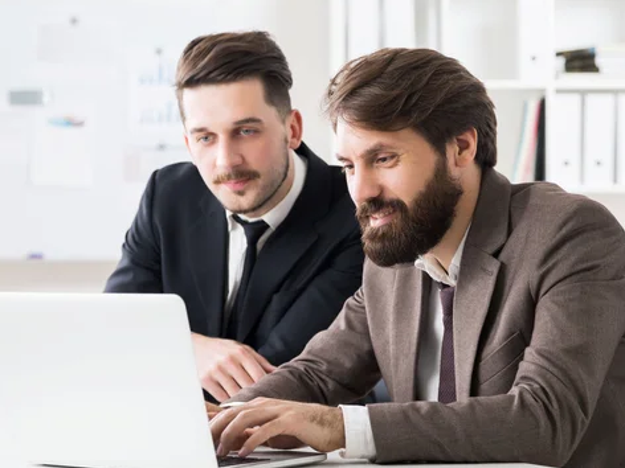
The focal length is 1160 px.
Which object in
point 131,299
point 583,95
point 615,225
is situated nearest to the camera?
point 131,299

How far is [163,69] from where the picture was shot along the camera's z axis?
397 cm

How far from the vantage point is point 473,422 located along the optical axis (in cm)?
153

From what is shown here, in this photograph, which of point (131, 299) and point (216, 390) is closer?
point (131, 299)

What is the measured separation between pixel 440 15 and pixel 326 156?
61cm

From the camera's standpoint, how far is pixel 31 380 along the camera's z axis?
1.47 metres

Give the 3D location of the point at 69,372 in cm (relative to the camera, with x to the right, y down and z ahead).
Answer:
(-30, 17, 143)

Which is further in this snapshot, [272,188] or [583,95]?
[583,95]

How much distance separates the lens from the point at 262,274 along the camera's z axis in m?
2.57

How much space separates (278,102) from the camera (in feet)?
8.52

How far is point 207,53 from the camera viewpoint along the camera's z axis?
2564mm

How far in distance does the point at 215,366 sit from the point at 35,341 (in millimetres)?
953

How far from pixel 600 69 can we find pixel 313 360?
2166mm

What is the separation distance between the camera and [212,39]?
103 inches

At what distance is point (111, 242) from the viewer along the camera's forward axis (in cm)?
396

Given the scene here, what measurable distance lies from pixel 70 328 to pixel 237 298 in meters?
1.23

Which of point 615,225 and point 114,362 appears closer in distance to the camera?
point 114,362

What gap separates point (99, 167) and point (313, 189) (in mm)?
1505

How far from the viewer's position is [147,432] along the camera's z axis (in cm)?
140

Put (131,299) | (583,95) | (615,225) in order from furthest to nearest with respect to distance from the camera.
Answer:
(583,95)
(615,225)
(131,299)

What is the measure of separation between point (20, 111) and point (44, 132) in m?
0.11

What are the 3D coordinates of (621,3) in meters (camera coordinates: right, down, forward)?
(1.07, -0.80, 4.01)

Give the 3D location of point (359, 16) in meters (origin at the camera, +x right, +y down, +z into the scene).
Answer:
(0.15, -0.70, 3.74)
